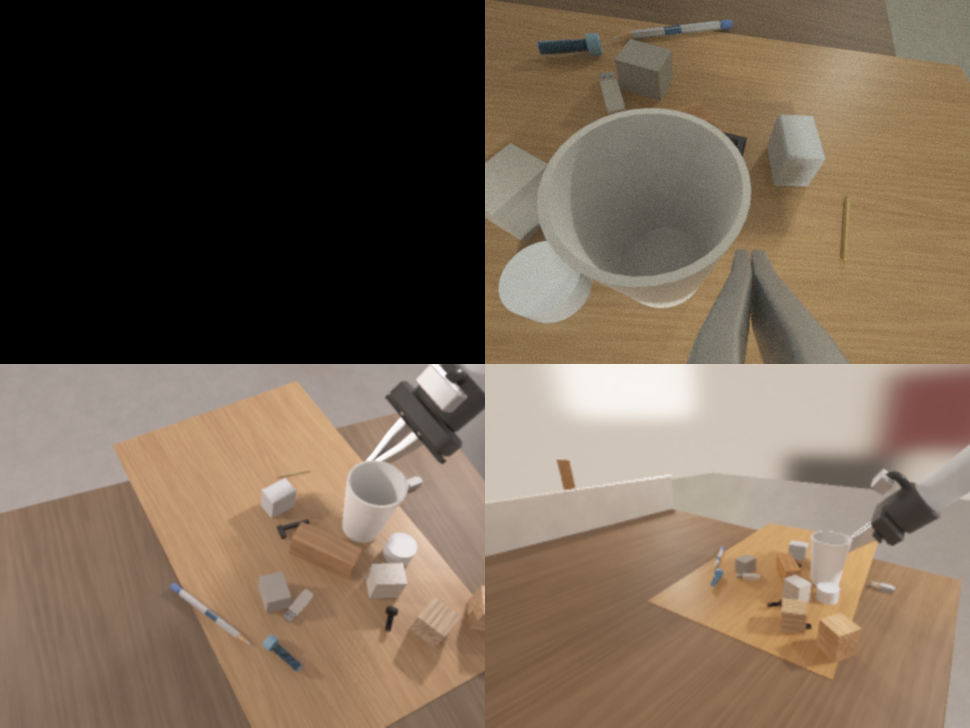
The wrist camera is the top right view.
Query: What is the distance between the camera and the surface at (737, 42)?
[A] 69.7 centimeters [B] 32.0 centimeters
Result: B
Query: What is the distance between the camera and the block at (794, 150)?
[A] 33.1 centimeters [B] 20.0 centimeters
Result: B
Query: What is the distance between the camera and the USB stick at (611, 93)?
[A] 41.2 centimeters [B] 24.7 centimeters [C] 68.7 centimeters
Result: B
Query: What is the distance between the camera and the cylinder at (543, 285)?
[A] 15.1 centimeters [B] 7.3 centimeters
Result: A
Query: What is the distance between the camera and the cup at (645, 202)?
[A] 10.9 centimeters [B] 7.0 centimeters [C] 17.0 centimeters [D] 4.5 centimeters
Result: C
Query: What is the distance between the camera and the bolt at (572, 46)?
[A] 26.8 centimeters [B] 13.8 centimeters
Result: A
